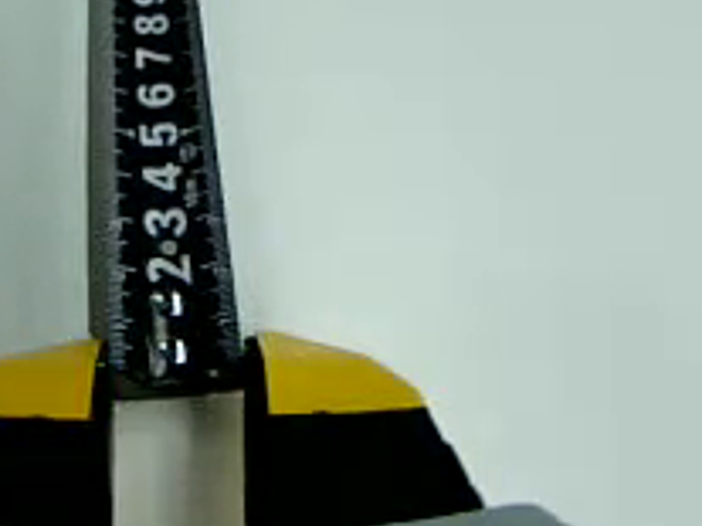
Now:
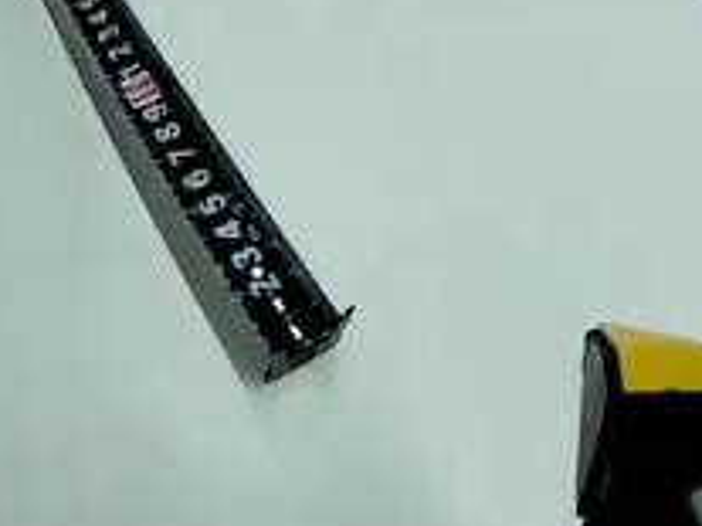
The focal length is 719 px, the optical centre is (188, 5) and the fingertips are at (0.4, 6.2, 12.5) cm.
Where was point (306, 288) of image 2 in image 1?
[219, 295]
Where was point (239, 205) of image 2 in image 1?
[190, 148]
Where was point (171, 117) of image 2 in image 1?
[165, 7]
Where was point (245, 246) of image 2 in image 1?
[173, 206]
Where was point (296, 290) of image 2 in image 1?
[205, 293]
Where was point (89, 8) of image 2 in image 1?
out of view
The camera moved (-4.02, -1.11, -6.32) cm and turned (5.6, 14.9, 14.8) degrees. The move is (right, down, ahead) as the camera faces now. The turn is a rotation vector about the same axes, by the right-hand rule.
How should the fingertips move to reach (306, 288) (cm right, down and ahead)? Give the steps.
In image 1: (219, 295)
Lens distortion: large, but it has little effect on this depth
With the camera's turn undone = (219, 295) rotated by (-5.6, -14.9, -14.8) degrees = (116, 389)
Parallax in x = 116 - 306 = -190 px
Pixels from centre = 116 - 188 = -72 px
Depth = (focal length * move right - pixels from centre * move ahead) / parallax = (719 * (-4.02) - (-72) * (-6.32)) / (-190) = (-2890.38 - 455.04) / (-190) = -3345.42 / (-190) = 17.6 cm
Right of the camera ~ 3.1 cm
Down from the camera ~ 7.4 cm
Offset = (right, down, depth) - fingertips = (3.1, 7.4, 17.6) - (0.4, 6.2, 12.5) = (2.7, 1.2, 5.1) cm
Would closing now pinch that exact spot? no
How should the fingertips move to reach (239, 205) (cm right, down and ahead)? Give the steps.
In image 1: (190, 148)
Lens distortion: small
With the camera's turn undone = (190, 148) rotated by (-5.6, -14.9, -14.8) degrees = (47, 247)
Parallax in x = 47 - 239 = -192 px
Pixels from centre = 47 - 188 = -141 px
Depth = (focal length * move right - pixels from centre * move ahead) / parallax = (719 * (-4.02) - (-141) * (-6.32)) / (-192) = (-2890.38 - 891.12) / (-192) = -3781.5 / (-192) = 19.7 cm
Right of the camera = (x - centre x) * depth / focal length = (239 - 188) * 19.7 / 719 = 1.4 cm
Down from the camera = (y - centre y) * depth / focal length = (205 - 5) * 19.7 / 719 = 5.5 cm
Offset = (right, down, depth) - fingertips = (1.4, 5.5, 19.7) - (0.4, 6.2, 12.5) = (1.0, -0.7, 7.2) cm
Would closing now pinch that exact spot? no
